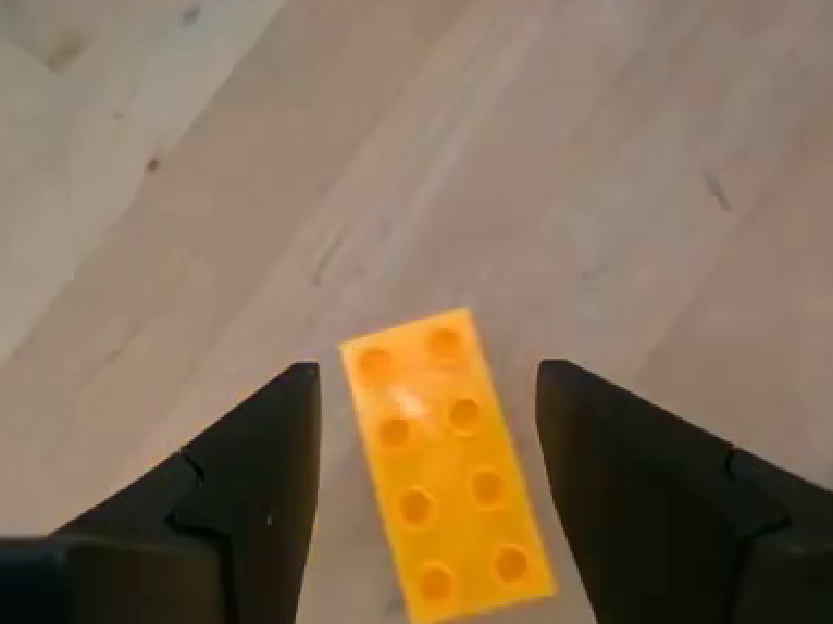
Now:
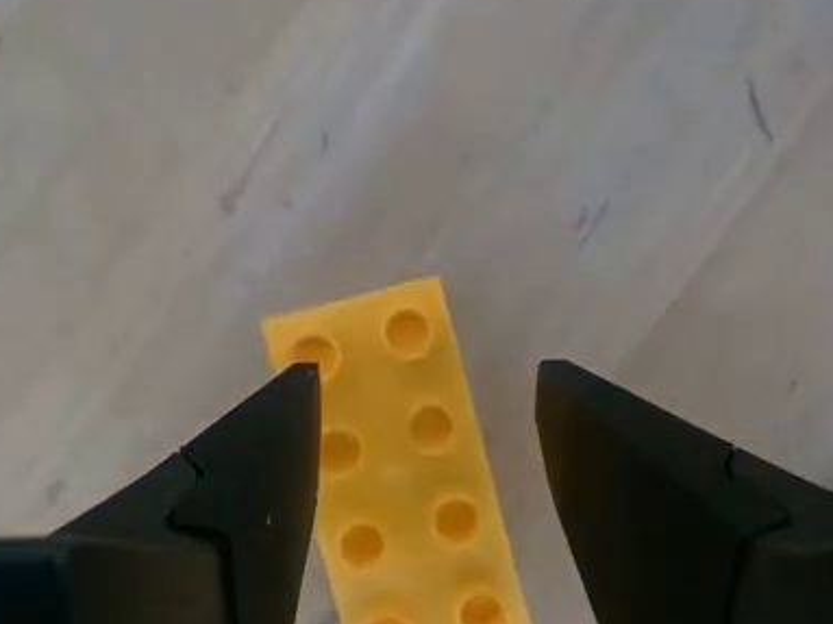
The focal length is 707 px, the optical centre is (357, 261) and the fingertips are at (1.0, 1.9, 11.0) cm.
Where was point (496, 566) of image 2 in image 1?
[523, 529]
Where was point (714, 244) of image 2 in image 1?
[694, 289]
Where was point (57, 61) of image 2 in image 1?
[203, 178]
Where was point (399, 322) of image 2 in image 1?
[438, 337]
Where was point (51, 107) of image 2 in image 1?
[196, 209]
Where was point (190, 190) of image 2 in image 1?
[289, 265]
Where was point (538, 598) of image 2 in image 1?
[558, 564]
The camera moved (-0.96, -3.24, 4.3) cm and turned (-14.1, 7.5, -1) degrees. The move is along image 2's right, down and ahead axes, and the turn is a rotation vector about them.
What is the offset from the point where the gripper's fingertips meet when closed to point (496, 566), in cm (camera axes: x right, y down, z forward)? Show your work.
Same point in image 1: (523, 529)
Lens distortion: small
With the camera's turn undone = (523, 529) rotated by (14.1, -7.5, 1) degrees = (418, 342)
Shift in y = 342 − 566 = -224 px
Pixels from centre = 342 − 261 = 81 px
Depth = (focal length × move down − pixels from centre × move ahead) / shift = (707 × (-3.24) − 81 × 4.3) / (-224) = (-2290.68 − 348.3) / (-224) = -2638.98 / (-224) = 11.8 cm
Right of the camera = (x − centre x) × depth / focal length = (496 − 357) × 11.8 / 707 = 2.3 cm
Down from the camera = (y − centre y) × depth / focal length = (566 − 261) × 11.8 / 707 = 5.1 cm
Offset = (right, down, depth) − fingertips = (2.3, 5.1, 11.8) − (1.0, 1.9, 11.0) = (1.3, 3.2, 0.8) cm
Would the fingertips close on that exact spot? no
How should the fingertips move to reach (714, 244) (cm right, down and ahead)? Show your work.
Same point in image 1: (694, 289)
Lens distortion: small
With the camera's turn undone = (694, 289) rotated by (14.1, -7.5, 1) degrees = (592, 121)
Shift in y = 121 − 244 = -123 px
Pixels from centre = 121 − 261 = -140 px
Depth = (focal length × move down − pixels from centre × move ahead) / shift = (707 × (-3.24) − (-140) × 4.3) / (-123) = (-2290.68 − (-602)) / (-123) = -1688.68 / (-123) = 13.7 cm
Right of the camera = (x − centre x) × depth / focal length = (714 − 357) × 13.7 / 707 = 6.9 cm
Down from the camera = (y − centre y) × depth / focal length = (244 − 261) × 13.7 / 707 = -0.3 cm
Offset = (right, down, depth) − fingertips = (6.9, -0.3, 13.7) − (1.0, 1.9, 11.0) = (5.9, -2.2, 2.7) cm
Would the fingertips close on that exact spot? no
